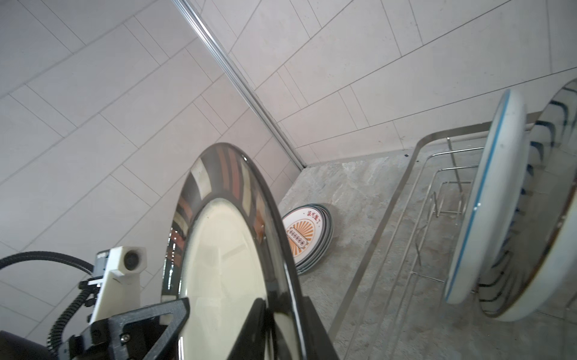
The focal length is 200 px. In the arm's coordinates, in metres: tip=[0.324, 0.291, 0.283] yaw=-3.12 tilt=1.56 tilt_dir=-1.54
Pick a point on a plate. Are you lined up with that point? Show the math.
Plate: pixel (497, 181)
Where the gripper would land if it went straight down: (275, 309)
Offset right in the image ≈ 0.144 m
Offset up in the image ≈ 0.069 m
Image right, in the arm's axes = (cos(yaw), sin(yaw)) = (cos(-3.12), sin(-3.12)) = (-1.000, -0.022)
Image up, in the arm's axes = (-sin(yaw), cos(yaw)) = (0.022, -1.000)
Move = offset right × image right + offset up × image up = 0.144 × (-1.000, -0.022) + 0.069 × (0.022, -1.000) = (-0.142, -0.072) m
Target = tip + move = (0.324, 0.291) + (-0.142, -0.072) = (0.182, 0.219) m
Length of the move = √((-0.142)² + (-0.072)²) = 0.159 m
Lined up (within 0.02 m)? 0.159 ≥ 0.02, so no
